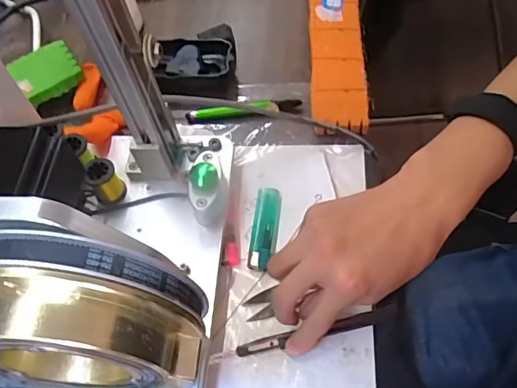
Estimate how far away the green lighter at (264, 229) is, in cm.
42.0
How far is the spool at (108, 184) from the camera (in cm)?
41.3
